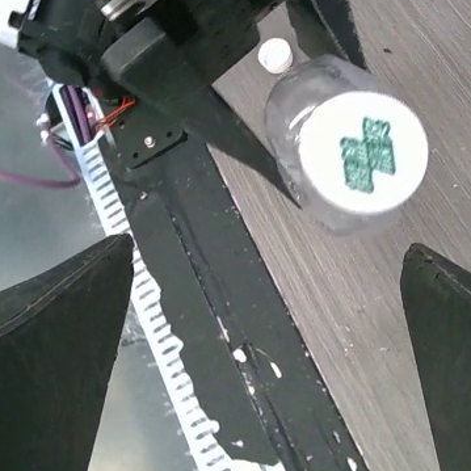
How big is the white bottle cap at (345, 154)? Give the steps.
Real size ≈ 3.0 cm
Edge pixels: (299, 154), (428, 154)
Size in pixels = 428 − 299 = 129 px
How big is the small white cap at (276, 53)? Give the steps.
Real size ≈ 3.4 cm
Edge pixels: (276, 38), (276, 74)
Size in pixels = 74 − 38 = 36 px
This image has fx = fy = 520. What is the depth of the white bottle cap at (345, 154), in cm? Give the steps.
Distance = focal length × real size / size in pixels = 520 × 3.0 / 129 = 12.1 cm
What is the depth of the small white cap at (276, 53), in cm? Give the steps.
Distance = focal length × real size / size in pixels = 520 × 3.4 / 36 = 49.1 cm
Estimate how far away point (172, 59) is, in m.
0.179
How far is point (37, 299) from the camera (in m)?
0.097
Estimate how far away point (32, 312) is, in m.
0.090
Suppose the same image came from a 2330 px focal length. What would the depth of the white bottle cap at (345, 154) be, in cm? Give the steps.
Distance = focal length × real size / size in pixels = 2330 × 3.0 / 129 = 54.2 cm
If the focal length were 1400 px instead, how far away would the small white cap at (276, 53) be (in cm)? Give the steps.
Distance = focal length × real size / size in pixels = 1400 × 3.4 / 36 = 132.2 cm
